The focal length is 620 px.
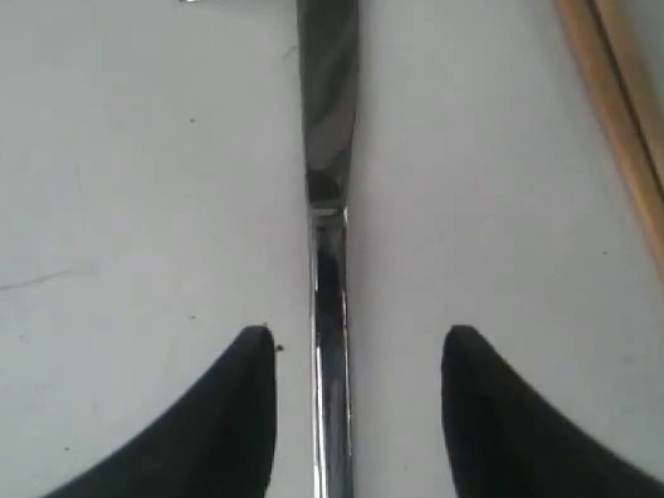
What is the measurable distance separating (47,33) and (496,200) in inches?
5.22

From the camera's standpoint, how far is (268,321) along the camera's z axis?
0.17 meters

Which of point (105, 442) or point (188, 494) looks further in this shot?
point (105, 442)

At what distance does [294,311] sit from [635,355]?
3.83 inches

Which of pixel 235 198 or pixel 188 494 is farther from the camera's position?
pixel 235 198

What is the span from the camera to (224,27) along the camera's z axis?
0.17 m

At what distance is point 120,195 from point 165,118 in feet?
0.08

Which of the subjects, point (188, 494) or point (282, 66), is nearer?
point (188, 494)

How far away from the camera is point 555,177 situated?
174 mm

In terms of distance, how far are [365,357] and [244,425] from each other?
8.6cm

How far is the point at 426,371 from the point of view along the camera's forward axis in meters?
0.18

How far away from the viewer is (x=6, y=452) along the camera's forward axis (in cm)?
17.6

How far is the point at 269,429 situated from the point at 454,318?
0.08 m

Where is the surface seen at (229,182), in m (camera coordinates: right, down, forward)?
(-0.029, -0.018, 0.173)

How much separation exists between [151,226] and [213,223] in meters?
0.02

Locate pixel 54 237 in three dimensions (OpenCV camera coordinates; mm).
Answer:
(-76, -3, 173)

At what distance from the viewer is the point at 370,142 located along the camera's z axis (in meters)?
0.17

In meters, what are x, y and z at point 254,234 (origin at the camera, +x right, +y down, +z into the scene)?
(-0.022, -0.004, 0.174)

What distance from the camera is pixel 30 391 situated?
0.17 meters

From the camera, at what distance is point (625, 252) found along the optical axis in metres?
0.17

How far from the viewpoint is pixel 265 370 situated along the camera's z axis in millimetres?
105
